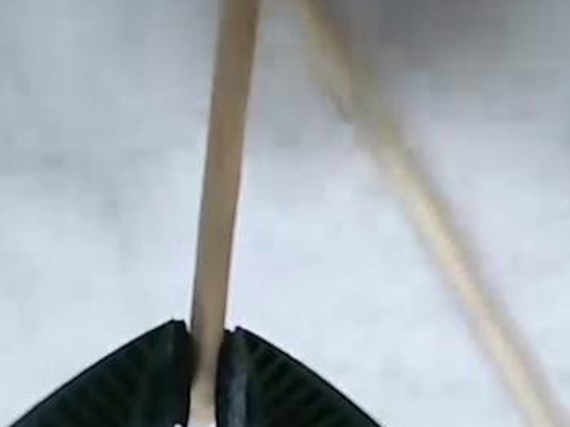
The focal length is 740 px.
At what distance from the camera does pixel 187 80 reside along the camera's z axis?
0.149m

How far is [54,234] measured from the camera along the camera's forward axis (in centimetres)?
16.7

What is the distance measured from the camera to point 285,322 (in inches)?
6.73

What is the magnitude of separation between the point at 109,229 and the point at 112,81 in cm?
3.5

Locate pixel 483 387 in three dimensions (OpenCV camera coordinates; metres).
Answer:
(0.045, 0.040, 0.174)

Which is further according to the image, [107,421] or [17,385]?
[17,385]

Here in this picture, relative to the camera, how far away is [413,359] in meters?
0.172

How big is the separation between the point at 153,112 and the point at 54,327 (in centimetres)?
6.5

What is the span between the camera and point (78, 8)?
14.3cm

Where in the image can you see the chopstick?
(226, 155)

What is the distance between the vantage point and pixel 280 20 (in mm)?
140

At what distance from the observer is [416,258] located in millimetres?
160

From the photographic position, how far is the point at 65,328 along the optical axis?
0.181 metres

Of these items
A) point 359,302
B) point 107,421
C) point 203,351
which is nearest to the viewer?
point 107,421

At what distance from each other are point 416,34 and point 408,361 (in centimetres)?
7.4

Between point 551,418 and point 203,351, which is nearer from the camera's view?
point 203,351

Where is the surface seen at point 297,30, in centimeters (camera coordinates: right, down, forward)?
(0.2, -3.4, 14.0)

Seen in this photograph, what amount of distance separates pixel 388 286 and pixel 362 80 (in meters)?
0.046
